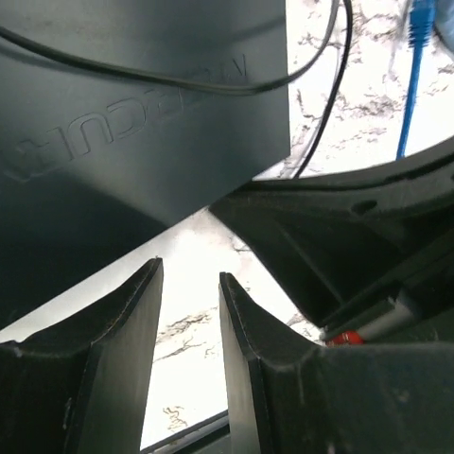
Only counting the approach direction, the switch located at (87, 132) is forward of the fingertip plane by 0.015 m.
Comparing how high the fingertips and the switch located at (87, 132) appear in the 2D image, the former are lower.
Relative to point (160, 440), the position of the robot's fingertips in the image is higher.
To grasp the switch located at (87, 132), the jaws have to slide left.
